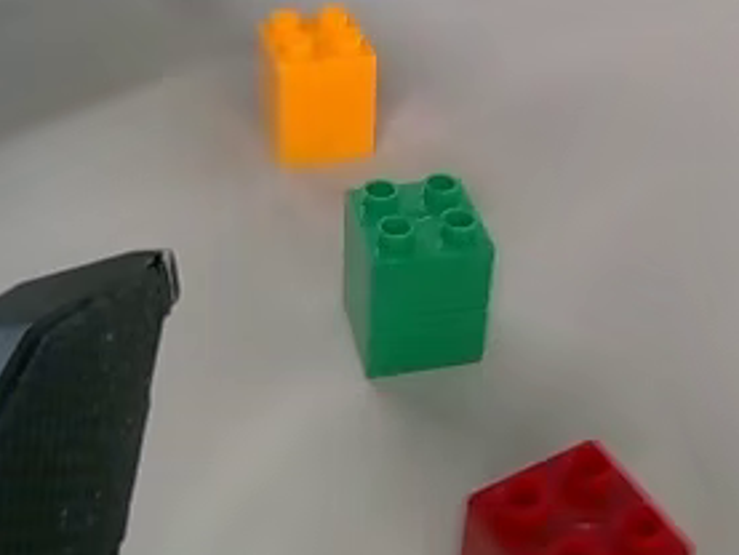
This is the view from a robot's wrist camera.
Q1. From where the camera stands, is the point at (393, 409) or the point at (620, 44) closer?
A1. the point at (393, 409)

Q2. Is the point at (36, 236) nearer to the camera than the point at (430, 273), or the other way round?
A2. the point at (430, 273)

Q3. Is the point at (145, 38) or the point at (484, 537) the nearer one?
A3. the point at (484, 537)

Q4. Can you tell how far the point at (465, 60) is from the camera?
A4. 15.7in

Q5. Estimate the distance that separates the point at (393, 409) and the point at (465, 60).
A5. 7.2in

